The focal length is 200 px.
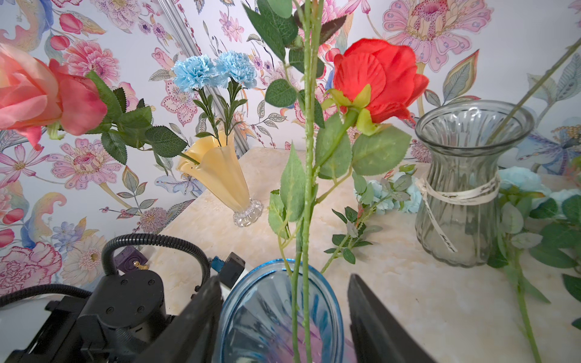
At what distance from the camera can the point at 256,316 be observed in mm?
178

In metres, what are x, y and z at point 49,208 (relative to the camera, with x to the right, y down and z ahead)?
(-0.653, 0.091, 0.565)

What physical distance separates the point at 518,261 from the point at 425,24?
1.205 feet

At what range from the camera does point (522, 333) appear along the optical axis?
9.60 inches

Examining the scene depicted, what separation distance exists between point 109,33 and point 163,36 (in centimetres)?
15.3

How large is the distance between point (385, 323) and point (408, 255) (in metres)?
0.351

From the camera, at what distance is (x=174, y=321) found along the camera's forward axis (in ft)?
0.227

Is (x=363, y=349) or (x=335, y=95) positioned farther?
(x=335, y=95)

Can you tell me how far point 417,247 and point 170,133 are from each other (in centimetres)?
43.5

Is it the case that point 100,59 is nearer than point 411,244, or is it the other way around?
point 411,244

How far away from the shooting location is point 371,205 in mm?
402

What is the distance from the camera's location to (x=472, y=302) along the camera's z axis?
28.0cm

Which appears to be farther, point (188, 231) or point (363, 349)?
point (188, 231)

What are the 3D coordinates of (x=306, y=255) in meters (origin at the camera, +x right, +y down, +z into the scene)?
(0.017, 0.059, 0.158)

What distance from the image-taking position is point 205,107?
373 millimetres

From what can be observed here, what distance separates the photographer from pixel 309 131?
146 mm

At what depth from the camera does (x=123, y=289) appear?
210 millimetres

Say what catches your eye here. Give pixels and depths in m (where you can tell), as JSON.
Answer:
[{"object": "grey glass vase", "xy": [458, 188]}, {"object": "red rose", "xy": [377, 79], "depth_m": 0.159}, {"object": "blue-to-purple glass vase", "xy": [251, 314]}]
